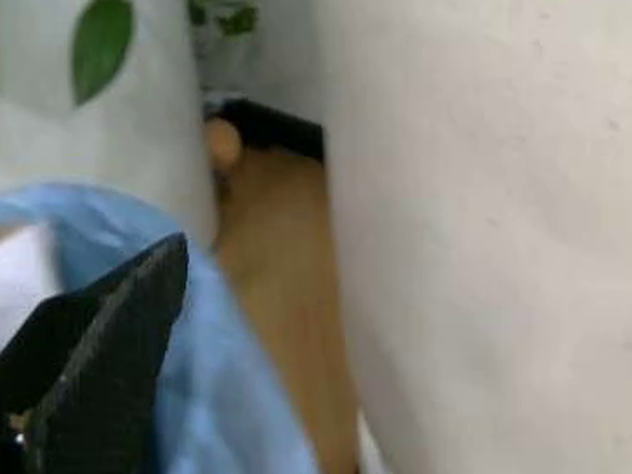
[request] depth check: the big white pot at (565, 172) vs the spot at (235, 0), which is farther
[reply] the spot at (235, 0)
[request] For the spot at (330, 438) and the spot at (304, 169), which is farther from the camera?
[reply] the spot at (304, 169)
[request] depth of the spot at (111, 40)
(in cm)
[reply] 59.5 centimetres
